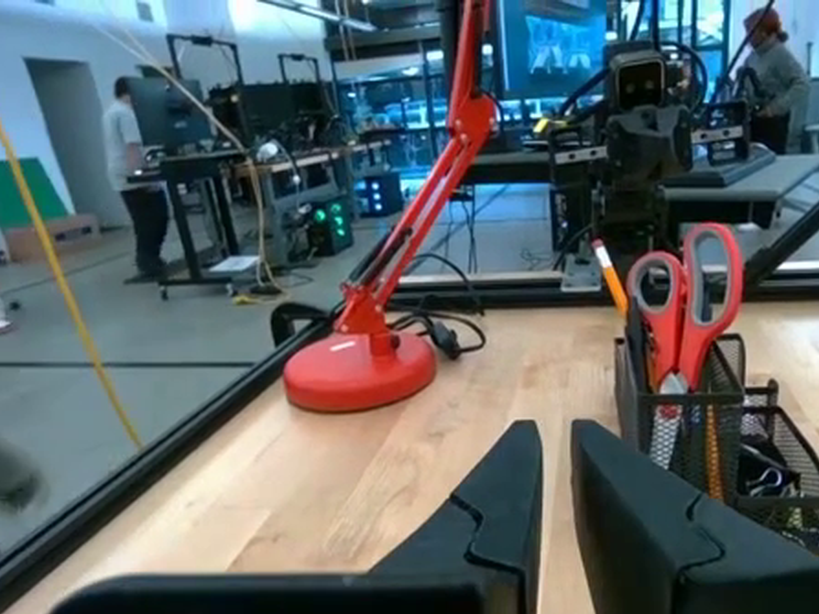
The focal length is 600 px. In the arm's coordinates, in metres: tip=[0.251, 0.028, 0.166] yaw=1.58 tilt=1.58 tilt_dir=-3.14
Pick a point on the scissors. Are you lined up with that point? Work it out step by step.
Scissors: at (686, 332)
Spot straight below the gripper: below the image
Error right in the image ≈ 0.097 m
Error up in the image ≈ 0.233 m
Image right, in the arm's axes = (cos(yaw), sin(yaw)) = (cos(1.58), sin(1.58)) = (-0.009, 1.000)
Image up, in the arm's axes = (-sin(yaw), cos(yaw)) = (-1.000, -0.009)
Move = error right · image right + error up · image up = 0.097 · (-0.009, 1.000) + 0.233 · (-1.000, -0.009) = (-0.234, 0.095) m
New position = tip + move = (0.251, 0.028) + (-0.234, 0.095) = (0.017, 0.123) m
Length of the move = √((-0.234)² + 0.095²) = 0.253 m
Lined up (within 0.02 m)? 0.253 ≥ 0.02, so no
